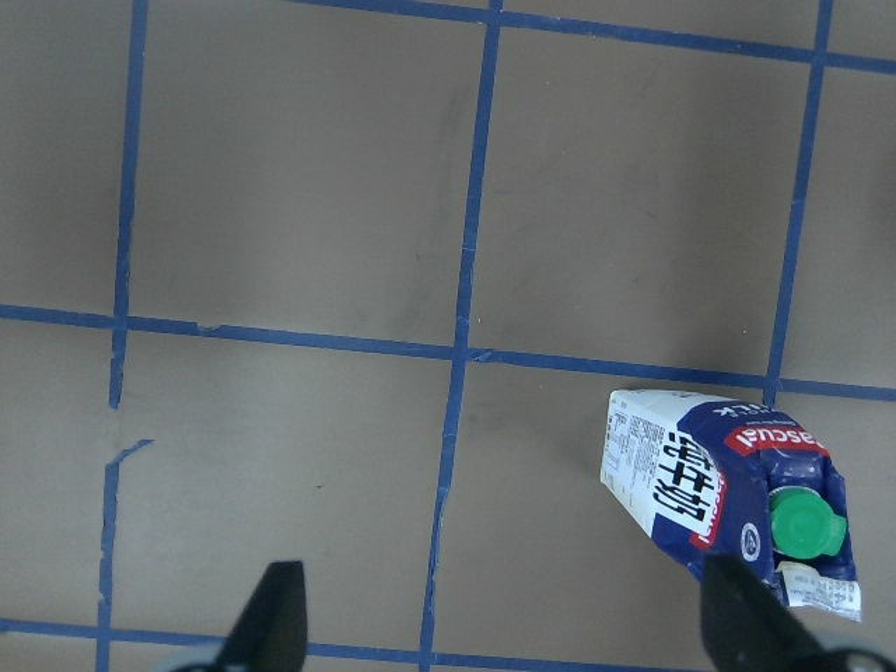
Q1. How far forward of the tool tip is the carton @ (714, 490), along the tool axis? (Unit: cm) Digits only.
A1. 18.2

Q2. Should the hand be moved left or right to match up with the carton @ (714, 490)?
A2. right

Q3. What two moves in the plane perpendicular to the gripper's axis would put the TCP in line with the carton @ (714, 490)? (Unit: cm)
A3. 12.8 right / 4.1 down

